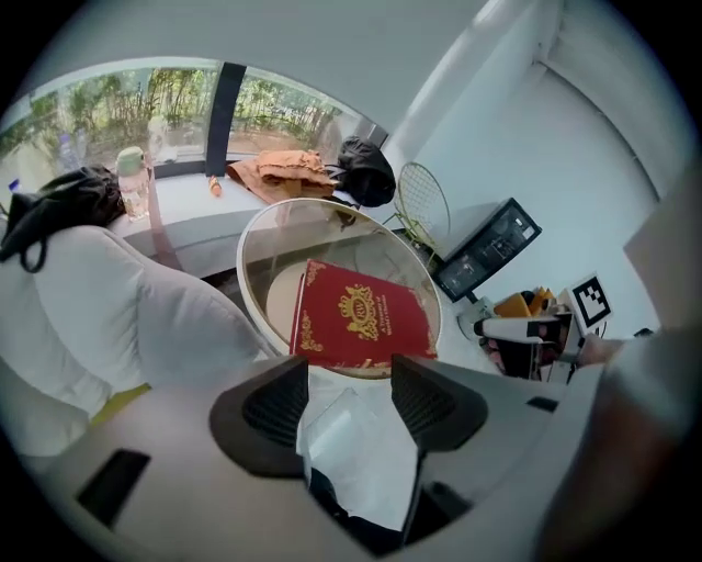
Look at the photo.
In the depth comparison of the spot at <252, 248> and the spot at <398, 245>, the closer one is the spot at <252, 248>.
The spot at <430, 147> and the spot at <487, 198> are 104.5 cm apart.
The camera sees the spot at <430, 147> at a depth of 81.8 cm.
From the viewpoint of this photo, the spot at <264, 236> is 39.5 cm away.
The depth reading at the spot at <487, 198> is 131.9 cm.
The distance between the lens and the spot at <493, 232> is 113.6 cm.
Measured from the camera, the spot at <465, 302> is 167.6 cm away.
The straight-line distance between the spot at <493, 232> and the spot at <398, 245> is 116.2 cm.
